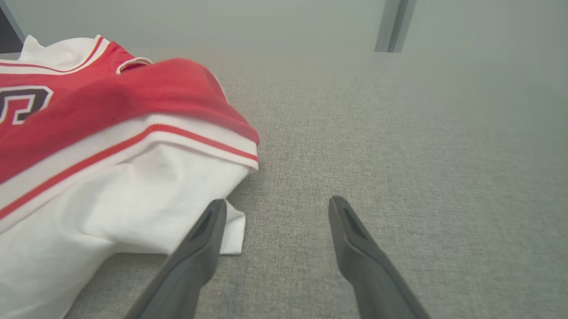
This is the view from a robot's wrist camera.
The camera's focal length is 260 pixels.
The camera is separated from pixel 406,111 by 0.225 metres.
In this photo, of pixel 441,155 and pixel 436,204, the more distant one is pixel 441,155.
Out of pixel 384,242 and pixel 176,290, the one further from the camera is pixel 384,242.
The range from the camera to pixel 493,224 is 0.144 metres.
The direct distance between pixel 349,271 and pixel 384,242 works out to 0.061 metres.
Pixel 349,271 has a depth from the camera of 0.080 metres.
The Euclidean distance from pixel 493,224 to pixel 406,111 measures 0.113 metres.
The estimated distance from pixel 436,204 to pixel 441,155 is 0.049 metres.
